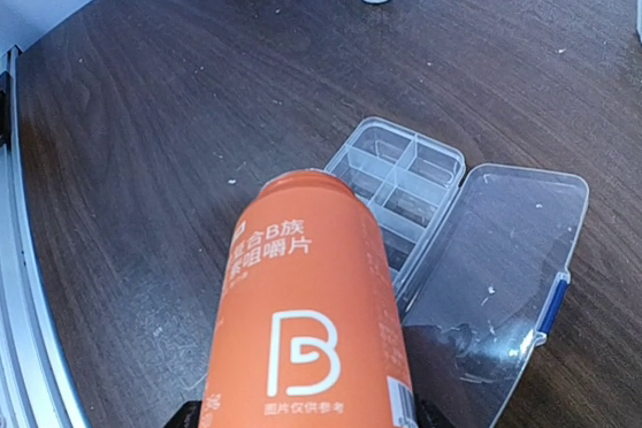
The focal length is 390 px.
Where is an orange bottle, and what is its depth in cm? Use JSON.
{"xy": [308, 405], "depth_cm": 6.5}
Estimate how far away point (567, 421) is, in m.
0.13
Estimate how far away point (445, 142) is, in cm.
22.1
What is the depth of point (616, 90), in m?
0.21
